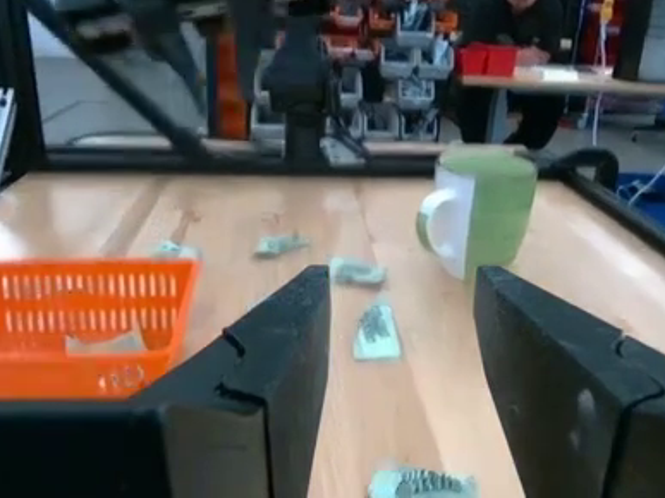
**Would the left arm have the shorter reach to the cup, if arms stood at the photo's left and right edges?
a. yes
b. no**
b

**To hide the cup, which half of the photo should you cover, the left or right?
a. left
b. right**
b

